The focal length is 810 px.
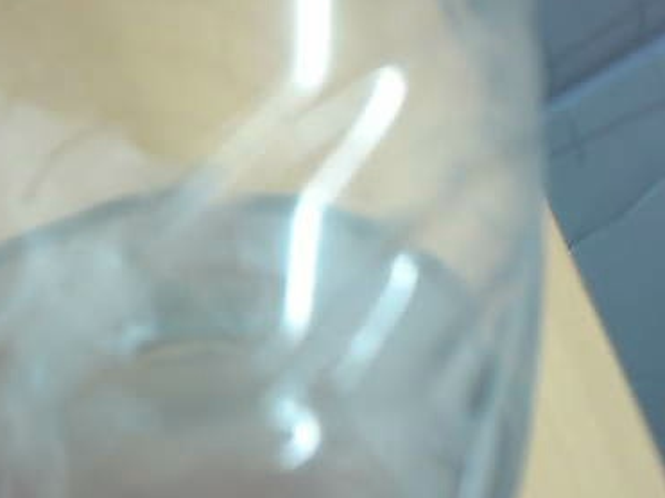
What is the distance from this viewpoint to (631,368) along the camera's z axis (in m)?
1.645

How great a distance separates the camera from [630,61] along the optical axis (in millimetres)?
1584

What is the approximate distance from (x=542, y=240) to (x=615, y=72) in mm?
1280

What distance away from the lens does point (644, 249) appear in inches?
63.27

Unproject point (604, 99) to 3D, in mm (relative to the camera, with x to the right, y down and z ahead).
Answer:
(534, -292, 1621)

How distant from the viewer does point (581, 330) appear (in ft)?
1.449

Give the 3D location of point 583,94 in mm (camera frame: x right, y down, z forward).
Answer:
(499, -307, 1644)

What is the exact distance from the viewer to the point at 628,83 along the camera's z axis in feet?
5.218

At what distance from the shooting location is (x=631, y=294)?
5.349 ft

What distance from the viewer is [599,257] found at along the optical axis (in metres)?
1.661

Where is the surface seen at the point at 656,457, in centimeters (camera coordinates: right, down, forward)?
(18.1, 11.7, 45.1)

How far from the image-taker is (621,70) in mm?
1595

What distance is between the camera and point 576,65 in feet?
5.404
